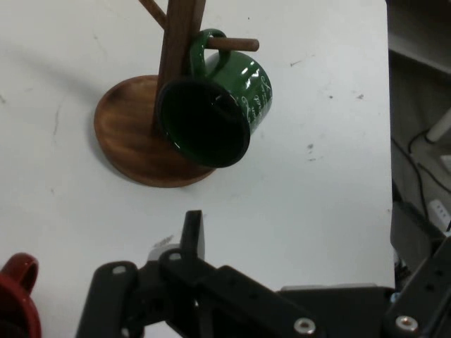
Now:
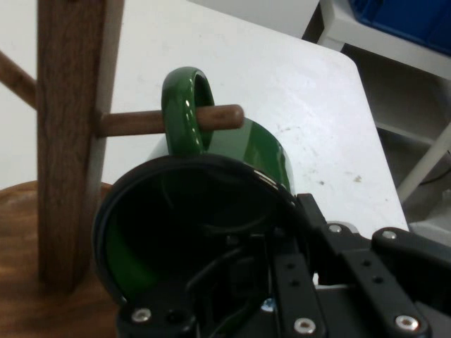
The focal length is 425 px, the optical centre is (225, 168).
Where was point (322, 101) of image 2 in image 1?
[348, 35]
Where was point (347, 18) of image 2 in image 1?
out of view
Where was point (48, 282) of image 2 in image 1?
[153, 129]
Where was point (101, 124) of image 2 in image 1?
[191, 41]
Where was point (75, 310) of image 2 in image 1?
[167, 145]
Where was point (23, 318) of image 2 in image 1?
[141, 145]
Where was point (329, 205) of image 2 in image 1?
[333, 112]
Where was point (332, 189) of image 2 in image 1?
[338, 101]
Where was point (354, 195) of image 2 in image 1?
[354, 107]
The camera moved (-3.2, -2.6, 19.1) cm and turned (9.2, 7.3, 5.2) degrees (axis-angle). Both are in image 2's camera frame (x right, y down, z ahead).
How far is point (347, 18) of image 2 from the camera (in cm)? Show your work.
Match in image 1: out of view, so can't triangulate
Depth ~ 103.3 cm
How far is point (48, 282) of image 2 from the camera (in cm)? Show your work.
Match in image 1: (153, 129)
Lens distortion: small
With the camera's turn undone = (153, 129) rotated by (-9.2, -7.3, -5.2) degrees = (96, 207)
Parallax in y = 207 - 282 = -75 px
Pixels from centre = 207 - 168 = 39 px
Depth = (focal length * move down - pixels from centre * move ahead) / parallax = (425 * (-2.6) - 39 * 19.1) / (-75) = (-1105 - 744.9) / (-75) = -1849.9 / (-75) = 24.7 cm
